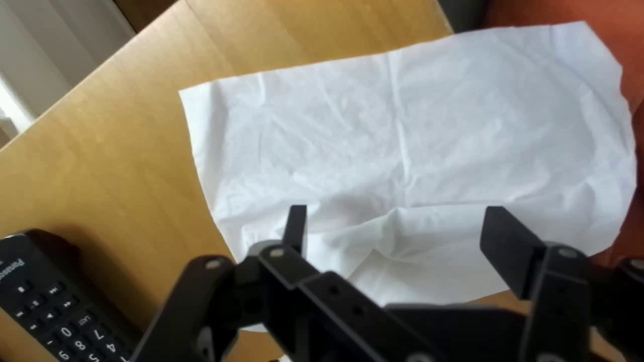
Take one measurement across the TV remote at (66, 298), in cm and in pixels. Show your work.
Actual span ≈ 4.5 cm
Endpoints: (25, 329), (90, 281)
Span in the image = sqrt((90 - 25)^2 + (329 - 281)^2) = 81 px
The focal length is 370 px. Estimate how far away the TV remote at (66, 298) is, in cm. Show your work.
Distance from the camera = focal length * actual span / span in the image = 370 * 4.5 / 81 = 20.6 cm
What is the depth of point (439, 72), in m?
0.164
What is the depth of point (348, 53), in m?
0.167
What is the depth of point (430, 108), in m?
0.168
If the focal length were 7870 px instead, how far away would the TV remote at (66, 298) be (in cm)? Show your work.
Distance from the camera = focal length * actual span / span in the image = 7870 * 4.5 / 81 = 437.2 cm
